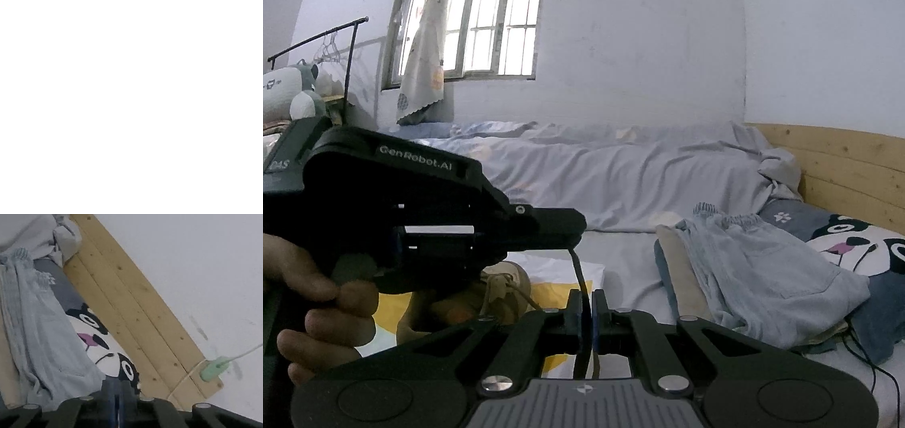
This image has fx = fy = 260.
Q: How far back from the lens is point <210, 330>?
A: 43.1 inches
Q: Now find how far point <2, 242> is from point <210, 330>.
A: 35.4 inches
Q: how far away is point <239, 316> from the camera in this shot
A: 42.9 inches
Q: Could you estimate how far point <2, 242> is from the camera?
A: 29.5 inches
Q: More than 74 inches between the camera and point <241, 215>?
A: No
